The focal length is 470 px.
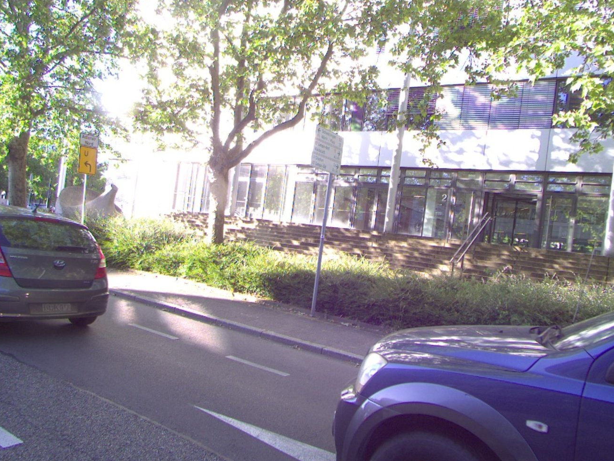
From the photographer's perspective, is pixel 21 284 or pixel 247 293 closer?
pixel 21 284

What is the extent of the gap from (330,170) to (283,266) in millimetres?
2623

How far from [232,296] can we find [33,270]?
5.51 metres

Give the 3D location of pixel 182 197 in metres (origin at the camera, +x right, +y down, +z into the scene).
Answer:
(-8.34, -2.09, 31.69)

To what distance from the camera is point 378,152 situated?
23104 mm

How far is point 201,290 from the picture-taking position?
1081 cm

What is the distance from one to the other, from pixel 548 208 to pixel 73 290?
731 inches

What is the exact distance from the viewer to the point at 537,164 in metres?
19.2

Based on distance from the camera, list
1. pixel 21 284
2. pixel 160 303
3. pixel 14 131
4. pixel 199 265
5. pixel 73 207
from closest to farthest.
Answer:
pixel 21 284 → pixel 160 303 → pixel 199 265 → pixel 73 207 → pixel 14 131

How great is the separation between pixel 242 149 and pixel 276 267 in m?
4.38

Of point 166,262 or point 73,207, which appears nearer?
point 166,262

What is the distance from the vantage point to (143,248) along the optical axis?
41.0ft

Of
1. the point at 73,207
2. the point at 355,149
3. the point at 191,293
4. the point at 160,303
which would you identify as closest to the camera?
the point at 160,303

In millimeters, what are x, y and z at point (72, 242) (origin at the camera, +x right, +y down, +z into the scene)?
(-2879, 150, 5789)

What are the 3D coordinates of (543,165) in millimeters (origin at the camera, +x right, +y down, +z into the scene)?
(9712, -2573, 19038)

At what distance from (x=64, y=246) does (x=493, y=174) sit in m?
23.1

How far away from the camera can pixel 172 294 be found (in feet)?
32.6

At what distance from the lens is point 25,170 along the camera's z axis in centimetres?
1748

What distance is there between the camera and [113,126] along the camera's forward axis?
2008 centimetres

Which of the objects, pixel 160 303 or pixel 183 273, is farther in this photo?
pixel 183 273

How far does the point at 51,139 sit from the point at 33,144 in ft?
14.5

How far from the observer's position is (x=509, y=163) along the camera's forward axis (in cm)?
1975

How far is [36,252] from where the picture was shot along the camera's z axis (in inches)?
209
